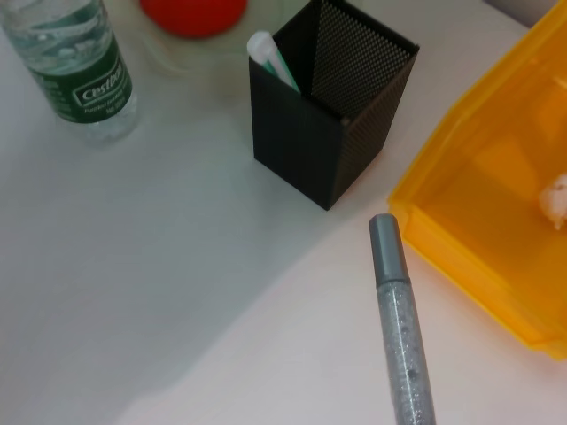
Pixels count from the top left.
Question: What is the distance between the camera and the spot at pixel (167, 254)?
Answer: Measured from the camera, the spot at pixel (167, 254) is 37.1cm away.

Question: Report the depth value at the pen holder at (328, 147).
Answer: The depth of the pen holder at (328, 147) is 32.0cm.

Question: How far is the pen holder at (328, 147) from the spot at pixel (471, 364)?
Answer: A straight line from the pen holder at (328, 147) to the spot at pixel (471, 364) would be 16.7cm long.

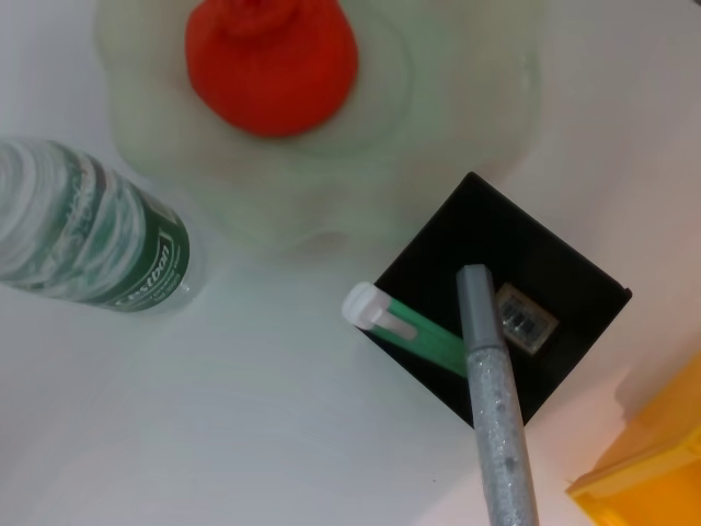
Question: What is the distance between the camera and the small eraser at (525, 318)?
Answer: Measured from the camera, the small eraser at (525, 318) is 32.3cm away.

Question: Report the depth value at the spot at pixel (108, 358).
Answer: The depth of the spot at pixel (108, 358) is 35.6cm.

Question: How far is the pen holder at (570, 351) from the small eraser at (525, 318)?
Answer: A straight line from the pen holder at (570, 351) to the small eraser at (525, 318) would be 7.5cm long.

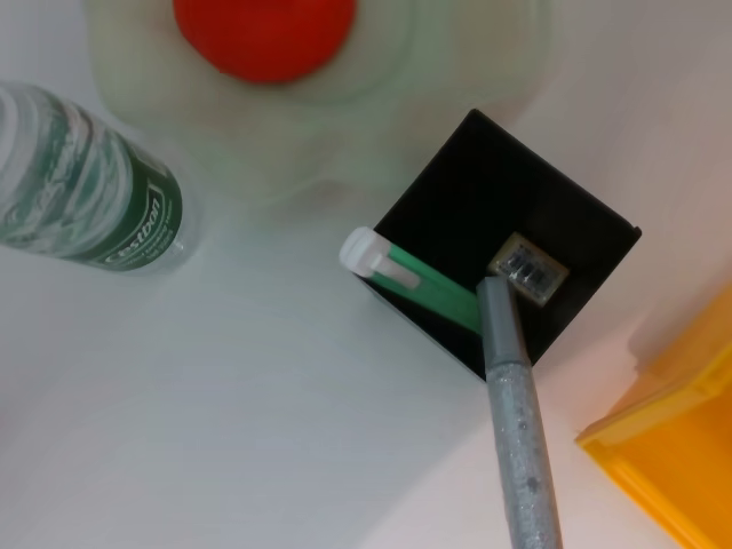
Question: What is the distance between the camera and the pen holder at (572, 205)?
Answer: Measured from the camera, the pen holder at (572, 205) is 24.2cm away.

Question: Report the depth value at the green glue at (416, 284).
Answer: The depth of the green glue at (416, 284) is 25.3cm.

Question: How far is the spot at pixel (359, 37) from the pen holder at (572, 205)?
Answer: A straight line from the spot at pixel (359, 37) to the pen holder at (572, 205) would be 16.8cm long.

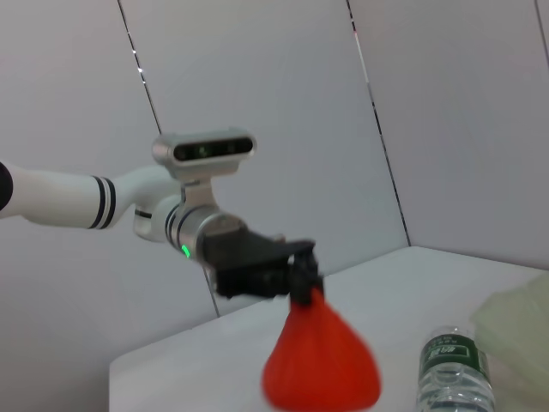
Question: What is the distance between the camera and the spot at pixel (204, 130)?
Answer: Measured from the camera, the spot at pixel (204, 130) is 91.1cm away.

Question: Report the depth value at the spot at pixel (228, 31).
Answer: The depth of the spot at pixel (228, 31) is 90.7cm.

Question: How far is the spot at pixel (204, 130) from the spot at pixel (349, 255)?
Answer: A straight line from the spot at pixel (204, 130) to the spot at pixel (349, 255) would be 36.2cm long.

